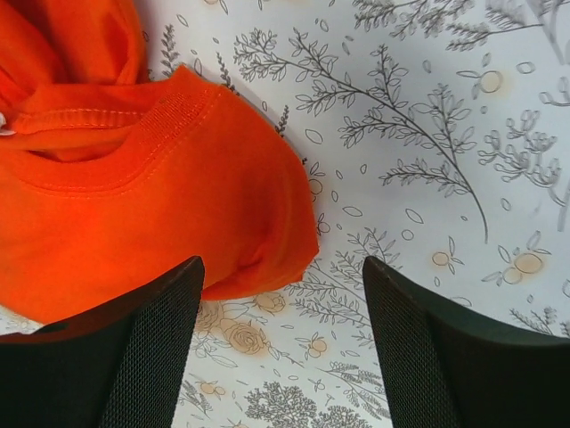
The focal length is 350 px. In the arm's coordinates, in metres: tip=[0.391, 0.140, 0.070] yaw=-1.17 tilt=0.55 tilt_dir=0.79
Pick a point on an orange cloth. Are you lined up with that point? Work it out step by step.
Orange cloth: pixel (131, 176)
Where the gripper would land: (299, 229)
Error right in the picture ≈ -0.085 m
Error up in the picture ≈ 0.027 m
Picture right, in the arm's axes = (cos(yaw), sin(yaw)) = (cos(-1.17), sin(-1.17)) = (0.390, -0.921)
Picture up, in the arm's axes = (-sin(yaw), cos(yaw)) = (0.921, 0.390)
Move = error right * picture right + error up * picture up = -0.085 * (0.390, -0.921) + 0.027 * (0.921, 0.390) = (-0.008, 0.089) m
New position = tip + move = (0.391, 0.140) + (-0.008, 0.089) = (0.383, 0.229) m
Length of the move = sqrt((-0.008)^2 + 0.089^2) = 0.089 m
Lined up (within 0.02 m)? 0.089 >= 0.02, so no
